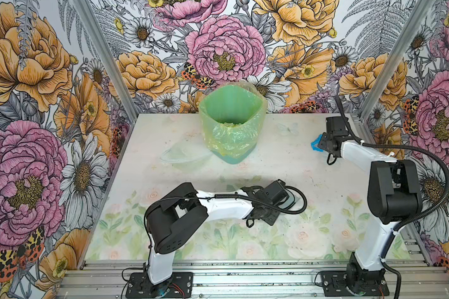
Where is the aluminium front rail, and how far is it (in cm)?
(219, 283), 76.4 cm
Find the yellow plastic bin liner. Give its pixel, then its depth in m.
(232, 115), 1.073 m
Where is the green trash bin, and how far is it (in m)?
(233, 115), 1.072 m
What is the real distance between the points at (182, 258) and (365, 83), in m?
1.080
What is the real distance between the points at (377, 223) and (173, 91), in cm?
96.7
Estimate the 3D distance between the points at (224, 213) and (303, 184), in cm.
52.2
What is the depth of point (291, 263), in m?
0.823
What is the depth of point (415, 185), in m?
0.533
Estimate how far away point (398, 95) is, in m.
1.021
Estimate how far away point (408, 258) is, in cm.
81.2
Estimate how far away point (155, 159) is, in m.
1.057
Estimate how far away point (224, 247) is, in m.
0.827
